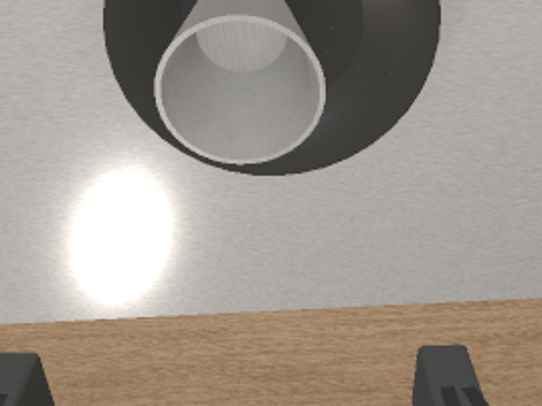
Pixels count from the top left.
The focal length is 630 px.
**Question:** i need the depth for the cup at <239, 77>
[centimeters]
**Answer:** 40.0 cm

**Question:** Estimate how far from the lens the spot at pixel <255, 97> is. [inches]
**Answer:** 15.2 in

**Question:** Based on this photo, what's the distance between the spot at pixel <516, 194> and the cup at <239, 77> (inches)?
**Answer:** 9.5 in

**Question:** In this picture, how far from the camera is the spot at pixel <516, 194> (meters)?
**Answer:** 0.490 m

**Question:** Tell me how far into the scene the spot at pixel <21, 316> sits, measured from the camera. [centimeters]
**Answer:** 57.1 cm

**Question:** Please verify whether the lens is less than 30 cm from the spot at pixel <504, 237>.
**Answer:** Nope

